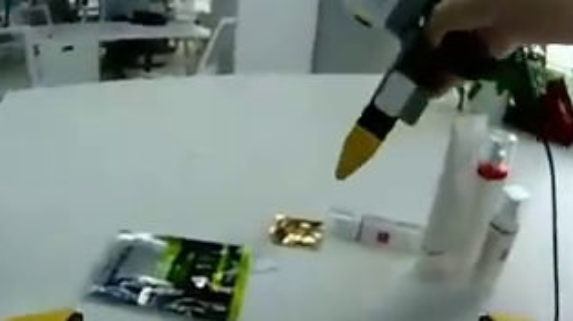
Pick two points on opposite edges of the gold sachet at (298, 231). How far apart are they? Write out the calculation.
Real size ~ 6.8 cm
Edges: (269, 228), (323, 235)
Size in pixels = sqrt((323 - 269)**2 + (235 - 228)**2) = 54 px
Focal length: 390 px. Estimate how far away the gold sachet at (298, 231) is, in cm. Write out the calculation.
Distance from the camera = focal length * real size / size in pixels = 390 * 6.8 / 54 = 49.1 cm
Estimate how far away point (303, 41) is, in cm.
321.1
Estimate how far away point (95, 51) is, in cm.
215.6
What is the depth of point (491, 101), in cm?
101.7
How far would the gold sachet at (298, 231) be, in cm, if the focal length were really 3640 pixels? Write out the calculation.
Distance from the camera = focal length * real size / size in pixels = 3640 * 6.8 / 54 = 458.4 cm
